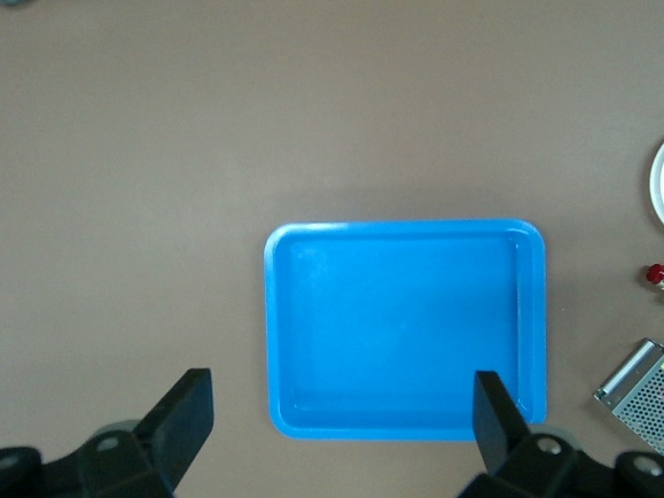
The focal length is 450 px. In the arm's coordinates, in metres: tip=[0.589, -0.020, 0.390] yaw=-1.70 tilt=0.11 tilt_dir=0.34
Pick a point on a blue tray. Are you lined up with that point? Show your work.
Blue tray: pixel (385, 317)
Spot straight below the gripper: (379, 281)
Error right in the image ≈ 0.007 m
Error up in the image ≈ -0.045 m
Image right, in the arm's axes = (cos(yaw), sin(yaw)) = (cos(-1.70), sin(-1.70)) = (-0.129, -0.992)
Image up, in the arm's axes = (-sin(yaw), cos(yaw)) = (0.992, -0.129)
Move = error right · image right + error up · image up = 0.007 · (-0.129, -0.992) + (-0.045) · (0.992, -0.129) = (-0.046, -0.001) m
Goal = tip + move = (0.589, -0.020) + (-0.046, -0.001) = (0.543, -0.021) m
Length of the move = √((-0.046)² + (-0.001)²) = 0.046 m
Lined up (within 0.02 m)? 0.046 ≥ 0.02, so no
